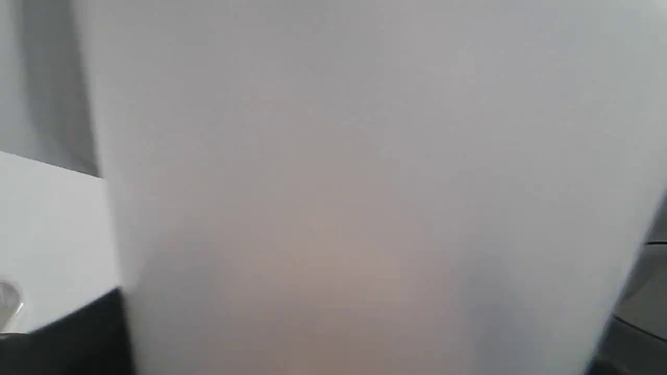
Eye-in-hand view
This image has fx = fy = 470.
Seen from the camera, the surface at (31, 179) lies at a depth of 21 in.
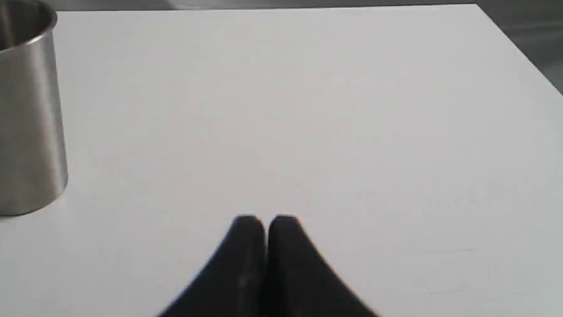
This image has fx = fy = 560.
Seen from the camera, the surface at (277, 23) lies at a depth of 25 in.
